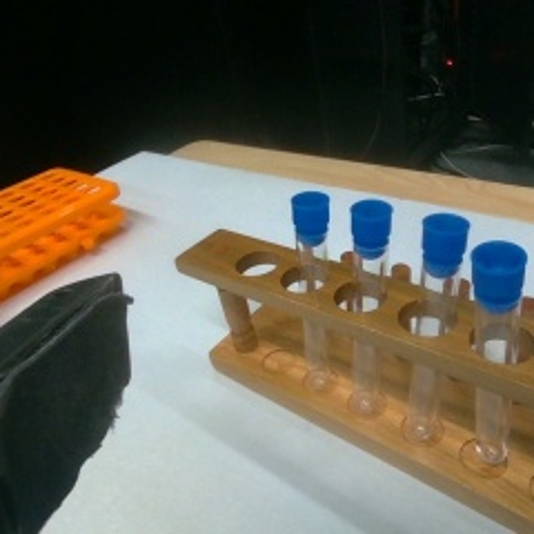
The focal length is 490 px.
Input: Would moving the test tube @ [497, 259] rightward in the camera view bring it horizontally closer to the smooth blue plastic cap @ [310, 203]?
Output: no
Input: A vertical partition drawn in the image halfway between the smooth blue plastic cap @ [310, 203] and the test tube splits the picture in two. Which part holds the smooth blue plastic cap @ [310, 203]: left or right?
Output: left
